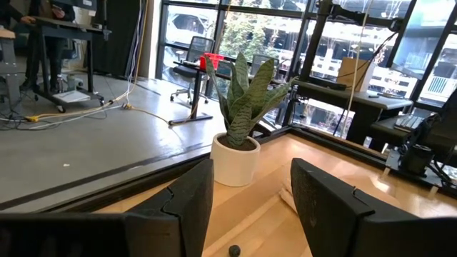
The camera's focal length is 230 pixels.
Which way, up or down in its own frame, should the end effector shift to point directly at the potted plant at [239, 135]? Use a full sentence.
To aim directly at the potted plant at [239, 135], the end effector must shift, in its own frame, down.
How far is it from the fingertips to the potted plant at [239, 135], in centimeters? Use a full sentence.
The distance separating the potted plant at [239, 135] from the fingertips is 33.4 cm.
